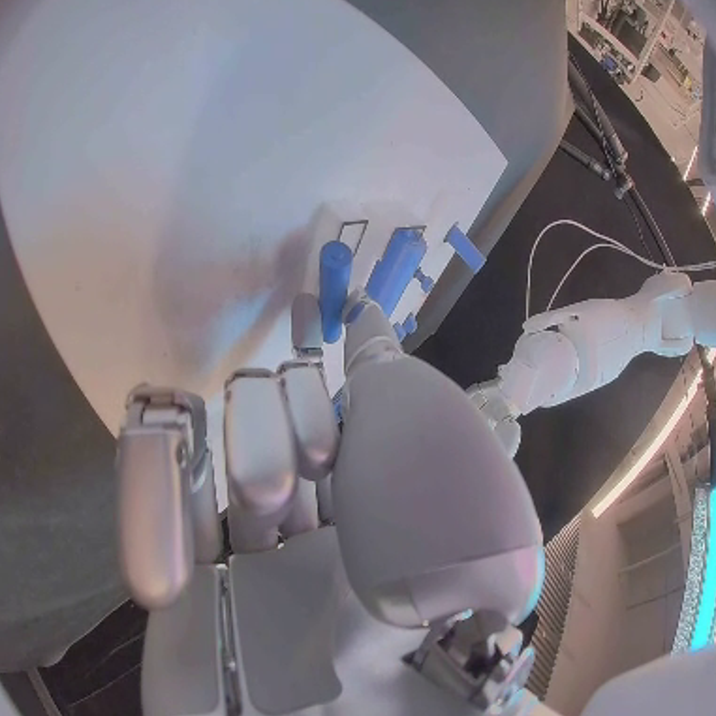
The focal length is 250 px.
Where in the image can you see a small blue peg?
(333, 279)

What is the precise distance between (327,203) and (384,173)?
1.41 inches

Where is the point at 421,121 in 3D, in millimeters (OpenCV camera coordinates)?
(32, -98, 107)

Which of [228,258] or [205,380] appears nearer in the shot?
[228,258]

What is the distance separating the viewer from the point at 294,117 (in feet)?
0.22

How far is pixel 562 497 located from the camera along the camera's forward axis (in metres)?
0.84

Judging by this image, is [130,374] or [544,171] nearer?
[130,374]

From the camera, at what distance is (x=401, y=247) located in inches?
5.18

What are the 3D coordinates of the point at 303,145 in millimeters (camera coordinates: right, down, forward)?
(-19, -60, 77)

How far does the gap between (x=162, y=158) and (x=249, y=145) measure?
2.6 cm

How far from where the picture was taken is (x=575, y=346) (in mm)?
273

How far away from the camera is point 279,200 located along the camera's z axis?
86 mm

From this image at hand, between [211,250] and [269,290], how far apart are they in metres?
0.04

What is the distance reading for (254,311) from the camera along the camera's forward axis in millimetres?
115

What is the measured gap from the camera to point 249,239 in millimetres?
88

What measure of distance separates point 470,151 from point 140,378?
23.7 centimetres

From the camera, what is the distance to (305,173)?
8.6 cm

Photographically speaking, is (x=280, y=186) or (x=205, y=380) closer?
(x=280, y=186)
